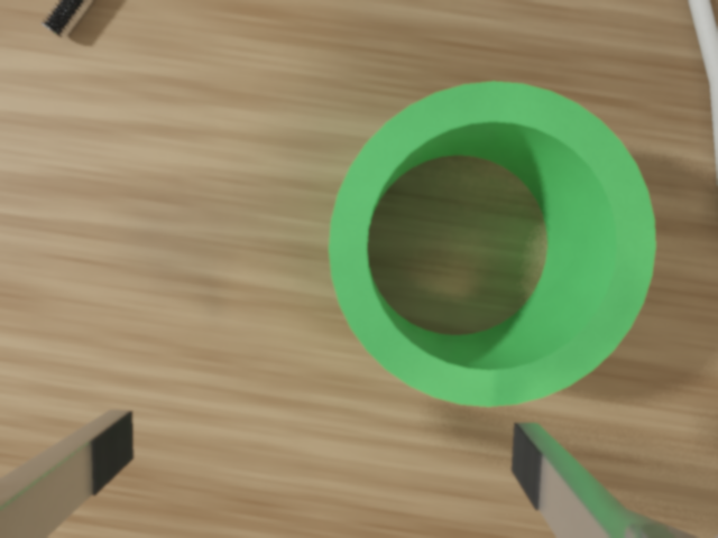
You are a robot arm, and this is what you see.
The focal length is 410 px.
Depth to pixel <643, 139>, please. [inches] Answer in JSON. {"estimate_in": 6.7}
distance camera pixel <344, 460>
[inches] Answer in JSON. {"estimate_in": 7.1}
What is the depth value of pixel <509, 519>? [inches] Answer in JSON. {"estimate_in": 7.1}
